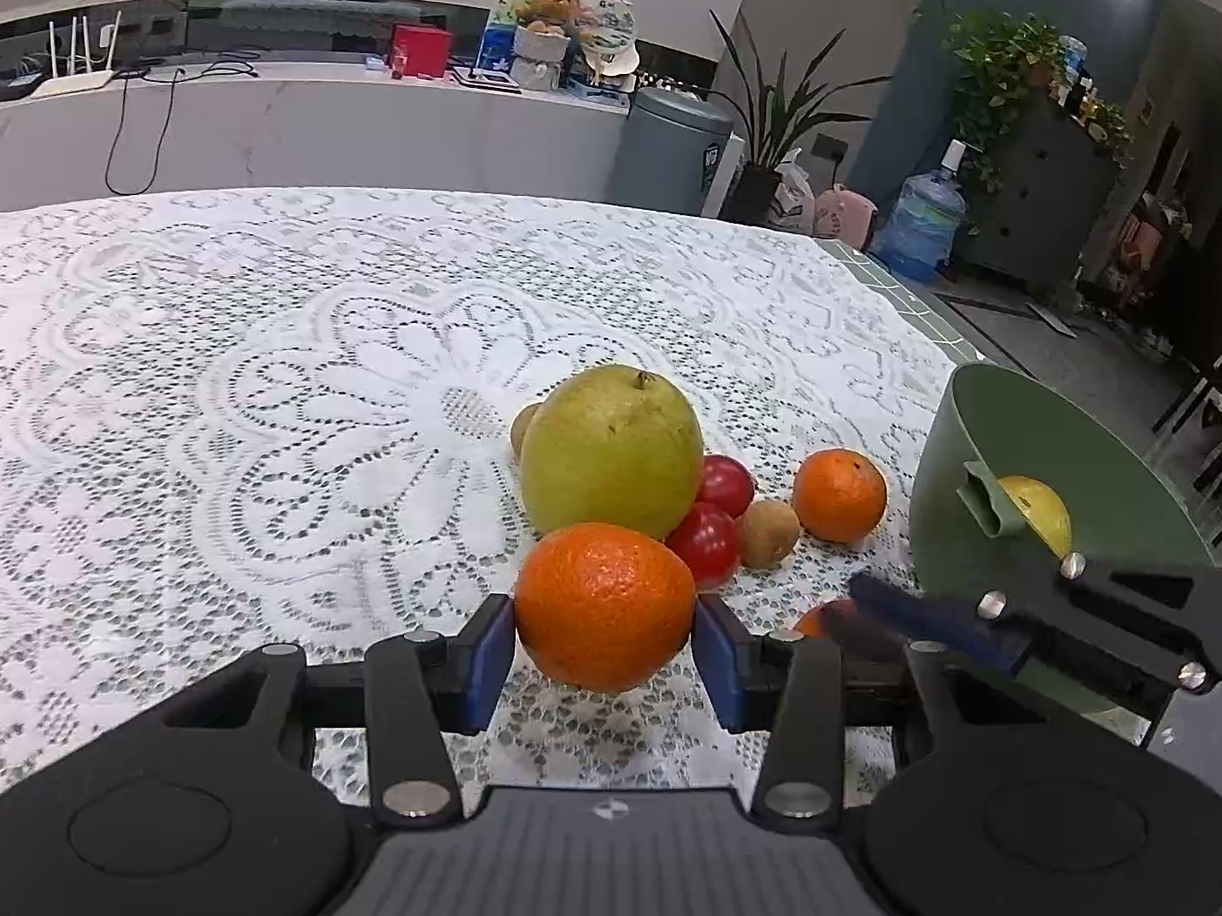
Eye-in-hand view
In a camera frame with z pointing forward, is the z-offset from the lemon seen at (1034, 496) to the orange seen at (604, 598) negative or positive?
Negative
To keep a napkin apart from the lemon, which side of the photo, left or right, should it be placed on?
Left
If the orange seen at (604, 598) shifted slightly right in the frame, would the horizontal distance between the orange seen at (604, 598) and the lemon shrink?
Yes
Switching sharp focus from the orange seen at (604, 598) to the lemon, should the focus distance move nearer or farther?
Farther
